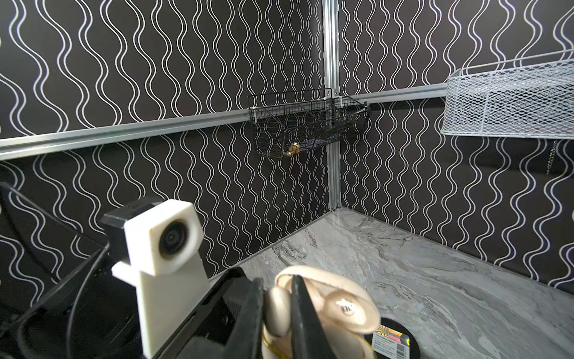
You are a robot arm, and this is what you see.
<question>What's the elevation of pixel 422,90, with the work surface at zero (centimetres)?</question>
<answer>About 39.2 cm</answer>
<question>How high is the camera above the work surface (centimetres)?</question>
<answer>About 39.4 cm</answer>
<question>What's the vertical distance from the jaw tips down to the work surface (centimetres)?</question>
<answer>About 31.7 cm</answer>
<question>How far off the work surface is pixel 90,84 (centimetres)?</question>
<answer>About 47.2 cm</answer>
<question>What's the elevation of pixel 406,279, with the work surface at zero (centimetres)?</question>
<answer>About 0.0 cm</answer>
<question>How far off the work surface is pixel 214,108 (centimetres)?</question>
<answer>About 41.0 cm</answer>
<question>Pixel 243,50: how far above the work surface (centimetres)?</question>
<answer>About 54.1 cm</answer>
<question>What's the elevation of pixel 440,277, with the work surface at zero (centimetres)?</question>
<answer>About 0.0 cm</answer>
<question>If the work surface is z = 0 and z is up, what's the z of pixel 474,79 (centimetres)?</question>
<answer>About 40.0 cm</answer>
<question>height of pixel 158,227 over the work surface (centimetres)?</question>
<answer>About 34.6 cm</answer>
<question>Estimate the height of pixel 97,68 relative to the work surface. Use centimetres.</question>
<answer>About 49.8 cm</answer>
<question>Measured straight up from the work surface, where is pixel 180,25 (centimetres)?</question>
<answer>About 57.9 cm</answer>
